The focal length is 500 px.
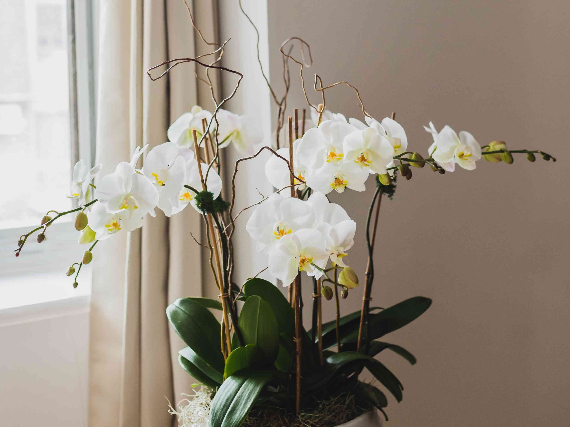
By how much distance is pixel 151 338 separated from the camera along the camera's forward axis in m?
1.13

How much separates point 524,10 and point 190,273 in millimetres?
1106

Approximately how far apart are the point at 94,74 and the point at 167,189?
954 millimetres

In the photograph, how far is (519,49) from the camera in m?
1.34

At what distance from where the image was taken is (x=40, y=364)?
1.20 metres

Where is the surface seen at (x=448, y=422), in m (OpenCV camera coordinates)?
(0.45, 0.57, 1.37)

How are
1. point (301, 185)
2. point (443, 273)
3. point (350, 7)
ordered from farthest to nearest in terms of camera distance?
1. point (443, 273)
2. point (350, 7)
3. point (301, 185)

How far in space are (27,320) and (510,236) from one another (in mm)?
1263

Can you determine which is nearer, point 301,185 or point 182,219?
point 301,185

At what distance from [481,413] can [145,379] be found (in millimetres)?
930

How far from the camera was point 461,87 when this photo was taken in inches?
50.7

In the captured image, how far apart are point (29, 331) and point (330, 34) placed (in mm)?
977

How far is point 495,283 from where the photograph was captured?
4.55 ft

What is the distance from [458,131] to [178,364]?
3.02 feet

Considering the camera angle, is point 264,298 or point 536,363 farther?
point 536,363

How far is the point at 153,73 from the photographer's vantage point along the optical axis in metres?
1.10

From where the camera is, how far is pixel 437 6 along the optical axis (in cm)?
123

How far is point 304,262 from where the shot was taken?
0.62 metres

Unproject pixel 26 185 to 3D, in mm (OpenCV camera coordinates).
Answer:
(-745, -81, 1439)

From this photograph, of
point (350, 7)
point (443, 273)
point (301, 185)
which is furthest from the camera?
point (443, 273)

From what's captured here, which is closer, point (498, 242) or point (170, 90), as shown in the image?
point (170, 90)

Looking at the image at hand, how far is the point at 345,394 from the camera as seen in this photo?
801 millimetres

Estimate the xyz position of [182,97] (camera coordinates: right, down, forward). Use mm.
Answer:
(-230, -259, 1117)
